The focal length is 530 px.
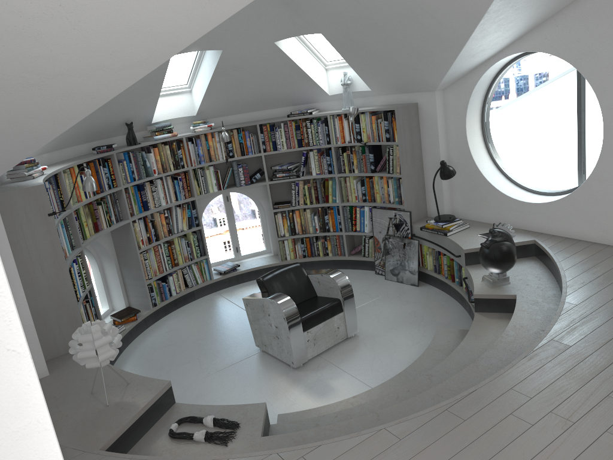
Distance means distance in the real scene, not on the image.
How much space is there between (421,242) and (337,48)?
2349 mm

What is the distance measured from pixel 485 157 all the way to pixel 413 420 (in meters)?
3.74

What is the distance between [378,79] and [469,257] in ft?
7.33

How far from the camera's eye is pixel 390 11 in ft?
14.4

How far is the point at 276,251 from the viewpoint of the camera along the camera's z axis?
7.45 meters

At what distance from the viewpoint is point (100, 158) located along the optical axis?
5722 millimetres

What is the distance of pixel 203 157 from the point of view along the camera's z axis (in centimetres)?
658

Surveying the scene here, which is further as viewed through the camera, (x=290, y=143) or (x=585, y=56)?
(x=290, y=143)

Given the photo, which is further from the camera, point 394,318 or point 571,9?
point 394,318

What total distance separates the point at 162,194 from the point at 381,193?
2.64 metres

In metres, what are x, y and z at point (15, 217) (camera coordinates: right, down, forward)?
(-2.15, 0.03, 3.93)

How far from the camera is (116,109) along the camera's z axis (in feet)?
18.3

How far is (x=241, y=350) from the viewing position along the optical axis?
533cm

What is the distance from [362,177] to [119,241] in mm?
3074

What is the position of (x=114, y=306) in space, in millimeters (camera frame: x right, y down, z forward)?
(-2296, 1108, 6330)

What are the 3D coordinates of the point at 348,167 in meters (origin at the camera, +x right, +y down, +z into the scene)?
(0.53, -0.58, 6.63)

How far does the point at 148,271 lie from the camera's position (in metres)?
6.19

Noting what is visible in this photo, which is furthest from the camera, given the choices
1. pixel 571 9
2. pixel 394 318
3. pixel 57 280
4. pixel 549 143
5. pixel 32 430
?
pixel 549 143

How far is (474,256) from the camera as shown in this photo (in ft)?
17.1

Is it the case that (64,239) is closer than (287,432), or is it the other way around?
(287,432)

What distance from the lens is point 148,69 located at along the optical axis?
2.82m

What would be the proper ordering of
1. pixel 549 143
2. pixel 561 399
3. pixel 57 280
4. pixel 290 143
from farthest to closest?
1. pixel 549 143
2. pixel 290 143
3. pixel 57 280
4. pixel 561 399

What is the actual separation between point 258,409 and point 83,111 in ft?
7.01
